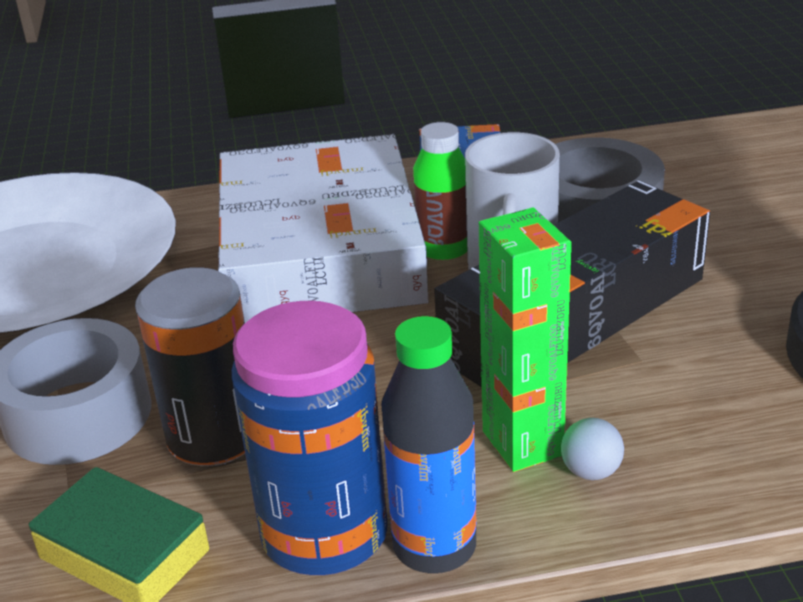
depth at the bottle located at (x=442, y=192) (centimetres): 93.4
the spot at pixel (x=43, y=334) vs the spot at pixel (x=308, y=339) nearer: spot at pixel (x=308, y=339)
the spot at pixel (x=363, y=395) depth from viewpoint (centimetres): 62.8
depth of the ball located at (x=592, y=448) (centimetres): 71.9
